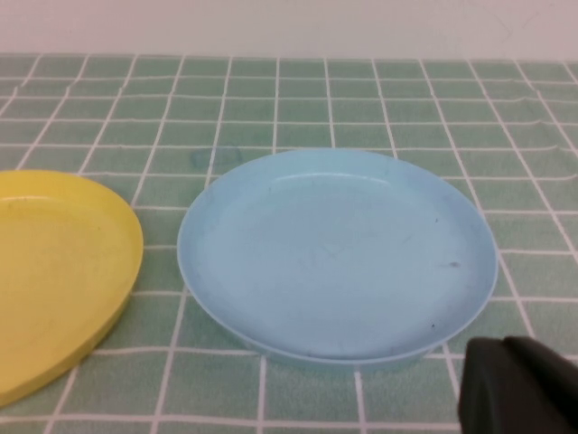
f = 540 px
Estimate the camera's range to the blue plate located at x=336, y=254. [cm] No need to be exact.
The depth is 34 cm.
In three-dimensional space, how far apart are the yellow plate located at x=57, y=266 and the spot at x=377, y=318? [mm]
They're about 193 mm apart.
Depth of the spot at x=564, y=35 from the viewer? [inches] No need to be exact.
I'd say 20 in.
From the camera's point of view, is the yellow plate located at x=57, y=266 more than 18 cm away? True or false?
true
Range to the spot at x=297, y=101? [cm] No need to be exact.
It's about 48 cm away.
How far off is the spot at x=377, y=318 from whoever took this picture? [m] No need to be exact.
0.31 m or so.
